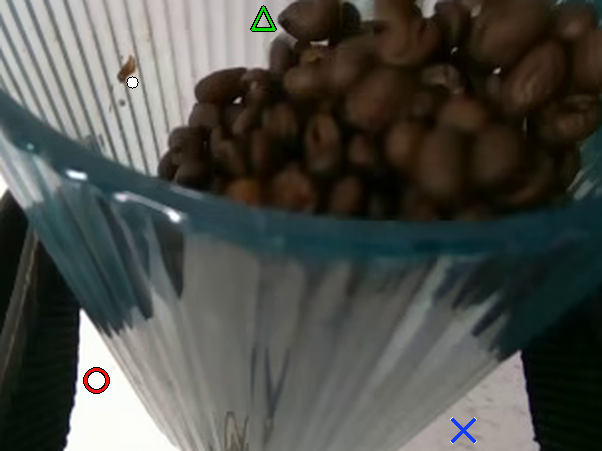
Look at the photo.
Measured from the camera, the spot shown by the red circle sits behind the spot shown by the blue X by 11.6 centimeters.
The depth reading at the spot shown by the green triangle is 13.8 centimeters.
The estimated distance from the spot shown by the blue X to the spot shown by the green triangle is 25.0 centimeters.
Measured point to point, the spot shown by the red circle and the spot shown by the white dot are 36.1 centimeters apart.
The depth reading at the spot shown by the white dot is 12.5 centimeters.
